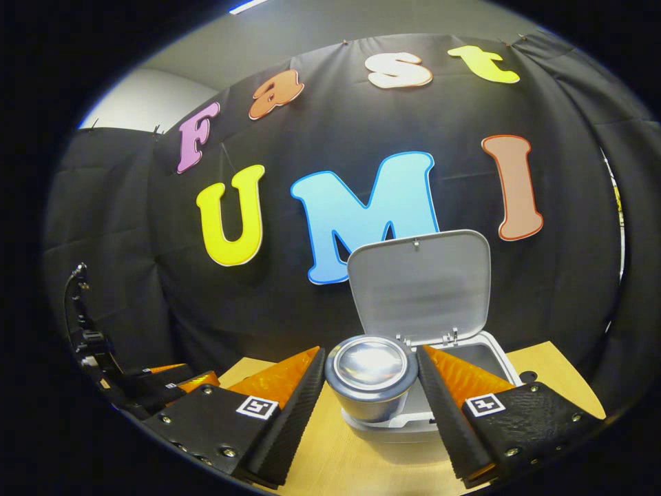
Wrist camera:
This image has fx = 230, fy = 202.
distance the spot at pixel <449, 191> and the spot at pixel <429, 98>
[A] 35.7 inches
[B] 62.4 inches
[C] 20.5 inches
[D] 11.7 inches
D
depth of the spot at pixel <429, 98>
[A] 5.1 inches
[B] 8.8 inches
[C] 2.9 inches
[D] 15.3 inches
D
Out of the spot at pixel <244, 148> and the spot at pixel <467, 328>, which one is the farther away?
[A] the spot at pixel <467, 328>
[B] the spot at pixel <244, 148>
B
Need depth of the spot at pixel <346, 283> from the camera.
[A] 20.3 inches
[B] 61.3 inches
[C] 11.7 inches
[D] 35.3 inches
A
Please compute the straight-line distance between the spot at pixel <235, 346> and the spot at pixel <372, 308>.
[A] 51.7 inches
[B] 26.5 inches
B
